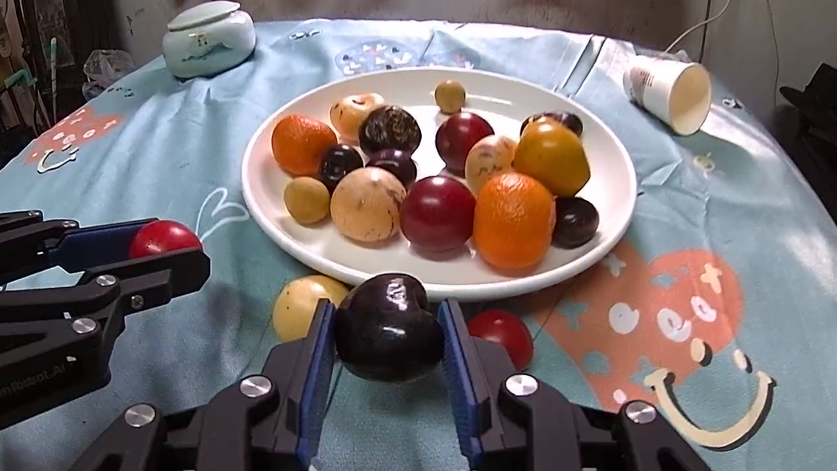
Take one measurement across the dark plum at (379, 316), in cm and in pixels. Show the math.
True span ≈ 3.3 cm
Edges: (365, 280), (405, 381)
Apparent span = √((405 - 365)² + (381 - 280)²) = 109 px
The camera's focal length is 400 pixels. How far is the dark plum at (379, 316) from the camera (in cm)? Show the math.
Distance from the camera = focal length · true span / apparent span = 400 · 3.3 / 109 = 12.1 cm
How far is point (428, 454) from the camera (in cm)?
13.6
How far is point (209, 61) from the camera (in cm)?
46.5
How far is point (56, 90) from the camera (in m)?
1.21
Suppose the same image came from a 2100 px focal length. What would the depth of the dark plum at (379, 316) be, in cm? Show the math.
Distance from the camera = focal length · true span / apparent span = 2100 · 3.3 / 109 = 63.6 cm
